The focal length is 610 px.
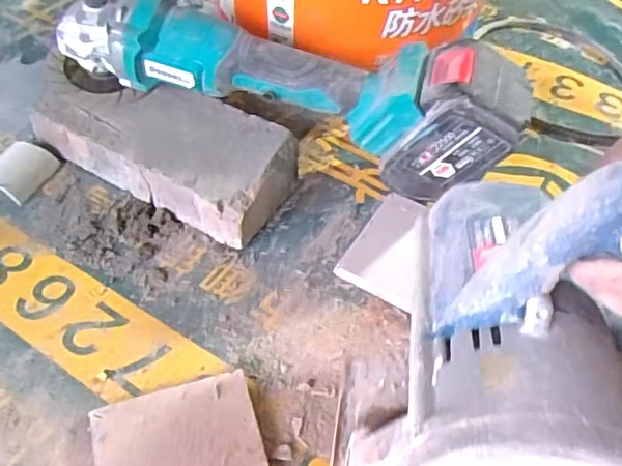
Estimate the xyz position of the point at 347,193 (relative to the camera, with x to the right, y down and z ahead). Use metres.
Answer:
(0.032, -0.035, 0.534)

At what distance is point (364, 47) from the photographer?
555 mm

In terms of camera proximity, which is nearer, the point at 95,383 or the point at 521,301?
the point at 521,301

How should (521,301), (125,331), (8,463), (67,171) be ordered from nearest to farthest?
(521,301)
(8,463)
(125,331)
(67,171)

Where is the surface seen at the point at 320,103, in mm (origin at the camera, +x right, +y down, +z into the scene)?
(8, -102, 479)

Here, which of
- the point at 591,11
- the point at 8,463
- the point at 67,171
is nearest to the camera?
the point at 8,463

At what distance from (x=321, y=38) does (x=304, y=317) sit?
0.859 feet

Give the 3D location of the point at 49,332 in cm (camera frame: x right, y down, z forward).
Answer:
(-18.3, 7.0, 42.5)

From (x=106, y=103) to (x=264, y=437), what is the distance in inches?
12.29

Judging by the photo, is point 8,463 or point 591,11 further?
point 591,11

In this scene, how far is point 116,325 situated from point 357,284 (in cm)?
17.9

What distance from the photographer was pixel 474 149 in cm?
45.4

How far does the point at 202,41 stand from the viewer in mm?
461

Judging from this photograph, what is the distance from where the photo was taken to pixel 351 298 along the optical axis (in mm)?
461

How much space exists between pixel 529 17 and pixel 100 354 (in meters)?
0.62

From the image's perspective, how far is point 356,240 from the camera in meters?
0.48

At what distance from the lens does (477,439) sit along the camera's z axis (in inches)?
8.99

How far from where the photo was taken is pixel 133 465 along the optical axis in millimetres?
361

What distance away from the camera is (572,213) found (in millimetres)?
236

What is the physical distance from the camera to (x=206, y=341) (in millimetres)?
434

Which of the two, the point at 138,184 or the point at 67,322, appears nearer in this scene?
the point at 67,322

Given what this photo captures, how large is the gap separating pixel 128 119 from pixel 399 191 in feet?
0.78

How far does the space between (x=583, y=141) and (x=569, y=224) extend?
40.1cm
